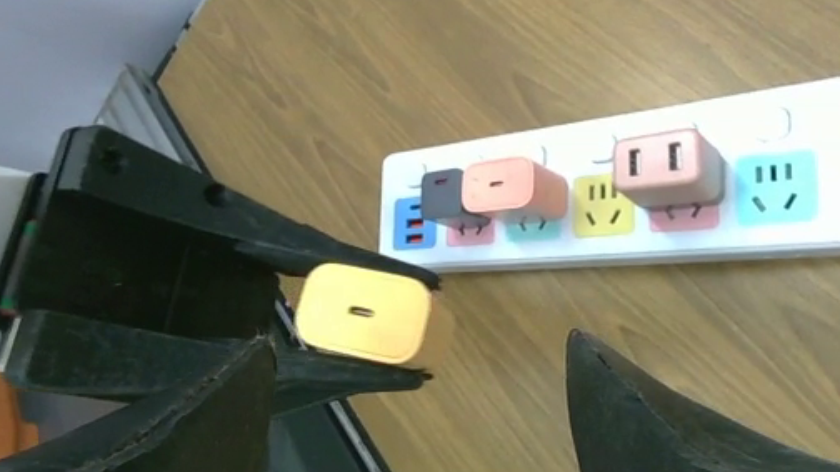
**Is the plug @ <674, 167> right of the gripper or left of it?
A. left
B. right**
B

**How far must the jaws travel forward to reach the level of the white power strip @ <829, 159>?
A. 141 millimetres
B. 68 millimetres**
A

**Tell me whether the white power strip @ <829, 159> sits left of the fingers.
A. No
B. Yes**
A

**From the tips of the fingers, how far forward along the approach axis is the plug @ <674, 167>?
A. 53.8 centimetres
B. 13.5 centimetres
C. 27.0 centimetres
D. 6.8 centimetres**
B

